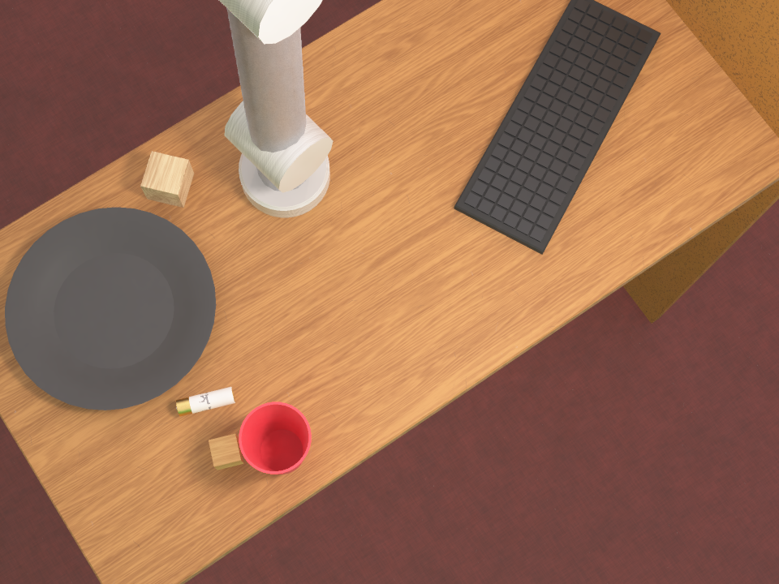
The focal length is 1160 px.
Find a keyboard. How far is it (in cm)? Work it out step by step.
Position in the image: (557, 123)
Opposite edges: (515, 98), (600, 144)
Span in the image = √((600 - 515)² + (144 - 98)²) = 97 px
Actual span ≈ 12.8 cm
Distance = focal length · actual span / span in the image = 1160 · 12.8 / 97 = 153.1 cm
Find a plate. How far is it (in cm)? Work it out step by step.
Position in the image: (110, 308)
Opposite edges: (35, 383), (184, 234)
Span in the image = √((184 - 35)² + (383 - 234)²) = 211 px
Actual span ≈ 26.0 cm
Distance = focal length · actual span / span in the image = 1160 · 26.0 / 211 = 142.9 cm
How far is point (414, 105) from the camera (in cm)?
156.0
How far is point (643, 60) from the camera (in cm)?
156.9
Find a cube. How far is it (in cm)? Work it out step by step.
Position in the image: (167, 179)
Opposite edges: (144, 173), (190, 185)
Span in the image = √((190 - 144)² + (185 - 173)²) = 48 px
Actual span ≈ 5.9 cm
Distance = focal length · actual span / span in the image = 1160 · 5.9 / 48 = 142.6 cm
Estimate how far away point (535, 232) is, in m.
1.498
